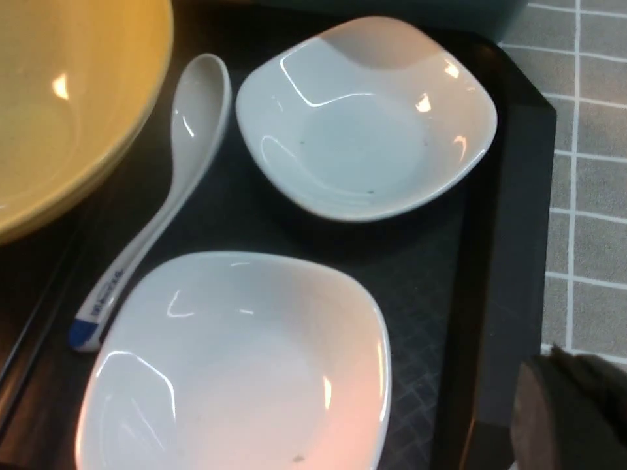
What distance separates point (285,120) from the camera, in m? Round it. 0.36 meters.
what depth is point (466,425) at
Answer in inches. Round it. 10 inches.
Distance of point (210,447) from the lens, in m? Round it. 0.27 meters.
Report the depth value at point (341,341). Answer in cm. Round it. 28 centimeters.
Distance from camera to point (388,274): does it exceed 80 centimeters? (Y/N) N.
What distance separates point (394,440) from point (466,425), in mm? 42 millimeters.
